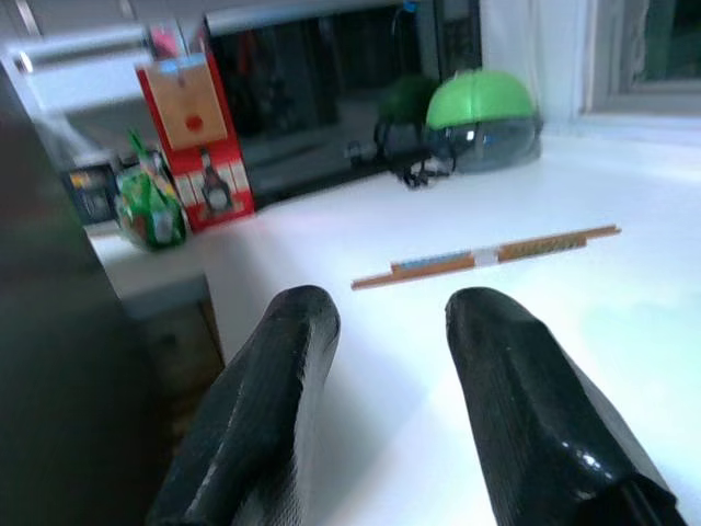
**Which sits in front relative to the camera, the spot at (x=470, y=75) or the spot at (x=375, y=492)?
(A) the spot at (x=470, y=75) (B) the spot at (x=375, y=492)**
B

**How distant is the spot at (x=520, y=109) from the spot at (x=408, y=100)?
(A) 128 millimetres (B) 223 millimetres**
B

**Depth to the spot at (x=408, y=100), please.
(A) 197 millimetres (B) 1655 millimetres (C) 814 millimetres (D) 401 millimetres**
C

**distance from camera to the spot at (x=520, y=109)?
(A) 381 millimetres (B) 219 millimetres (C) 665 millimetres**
C

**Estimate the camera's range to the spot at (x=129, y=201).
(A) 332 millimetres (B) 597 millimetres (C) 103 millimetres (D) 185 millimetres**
B

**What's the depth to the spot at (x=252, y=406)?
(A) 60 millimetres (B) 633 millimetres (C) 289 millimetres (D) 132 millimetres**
A

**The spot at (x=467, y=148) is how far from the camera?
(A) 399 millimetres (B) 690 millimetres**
B

